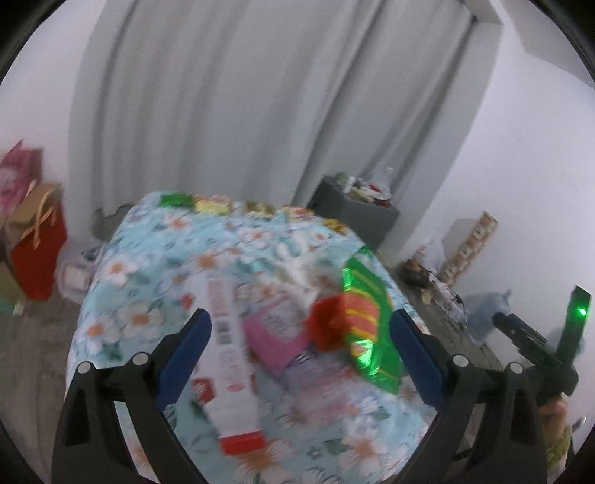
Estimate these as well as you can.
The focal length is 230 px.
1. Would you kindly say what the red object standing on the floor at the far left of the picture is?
It is a red bag with handles.
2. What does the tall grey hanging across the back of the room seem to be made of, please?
Fabric
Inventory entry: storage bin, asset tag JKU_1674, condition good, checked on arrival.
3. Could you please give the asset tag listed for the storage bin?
JKU_1674
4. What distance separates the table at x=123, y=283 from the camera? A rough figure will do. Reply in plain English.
I'd estimate 24 cm.
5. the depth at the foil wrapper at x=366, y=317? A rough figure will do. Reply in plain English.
Roughly 28 cm from the viewpoint.
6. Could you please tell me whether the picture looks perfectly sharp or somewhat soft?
The picture looks somewhat soft, with little fine detail.
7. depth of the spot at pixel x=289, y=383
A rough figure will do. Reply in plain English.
Roughly 23 cm.
